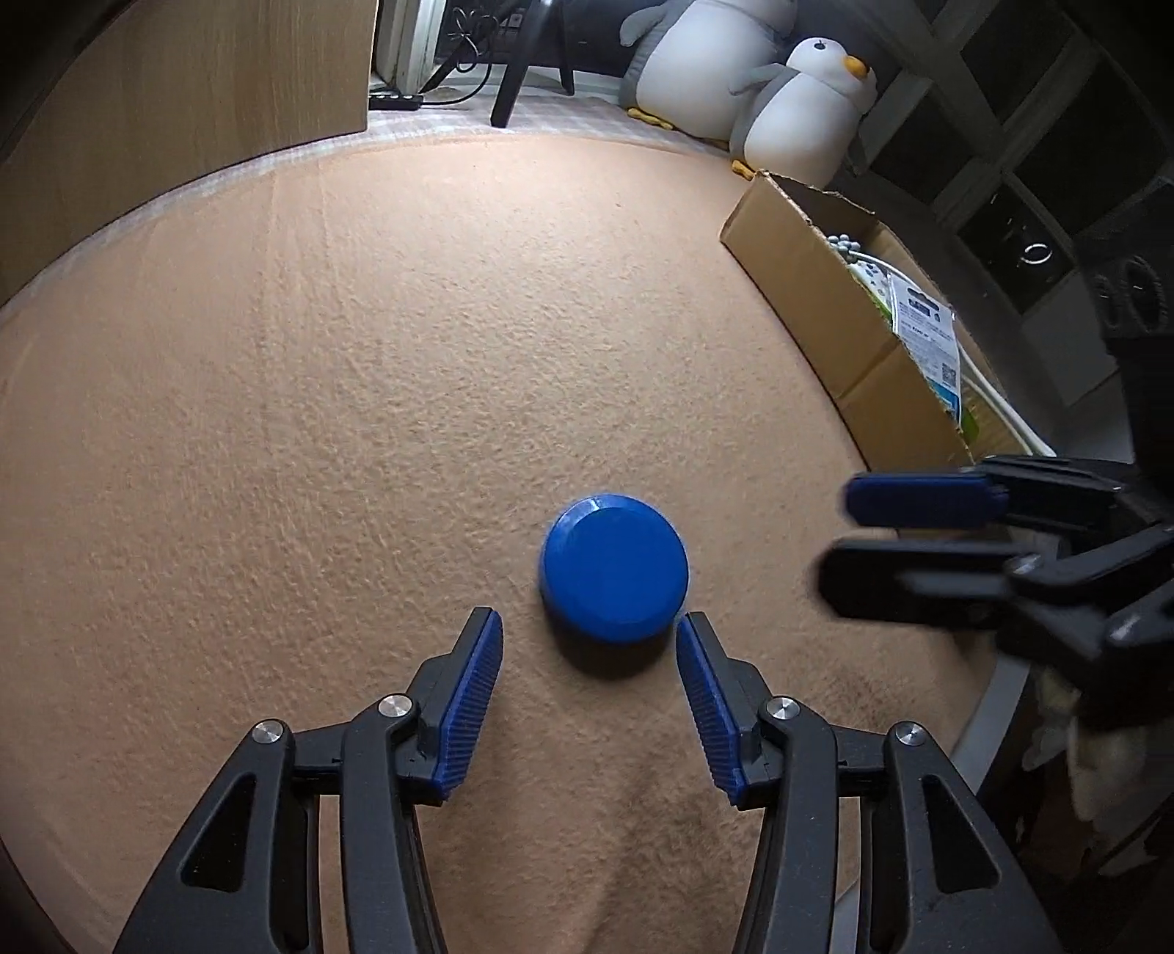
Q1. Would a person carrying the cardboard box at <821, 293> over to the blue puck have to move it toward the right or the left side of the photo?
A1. left

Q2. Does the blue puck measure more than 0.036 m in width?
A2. yes

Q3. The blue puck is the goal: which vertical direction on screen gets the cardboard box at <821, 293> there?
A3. down

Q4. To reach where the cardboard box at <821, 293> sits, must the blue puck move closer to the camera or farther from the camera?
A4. farther

